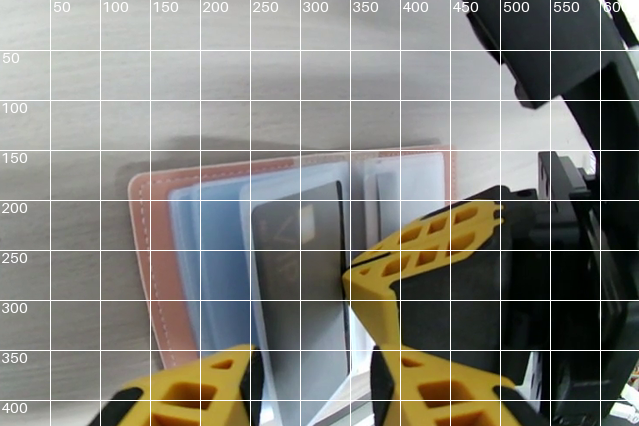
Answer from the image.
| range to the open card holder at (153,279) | 4.1 inches. |
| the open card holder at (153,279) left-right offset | 2.0 inches to the left. |
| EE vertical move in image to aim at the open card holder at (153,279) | Up. |
